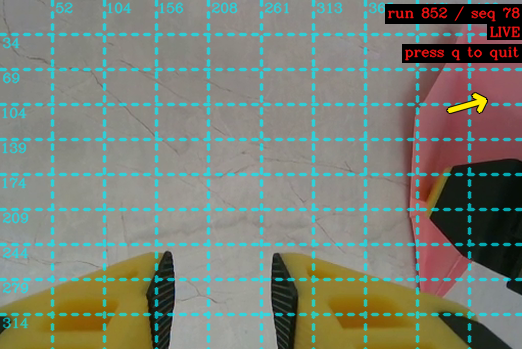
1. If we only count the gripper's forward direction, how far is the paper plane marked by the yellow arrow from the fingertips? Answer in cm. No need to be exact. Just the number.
20
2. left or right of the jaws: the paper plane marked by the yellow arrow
right
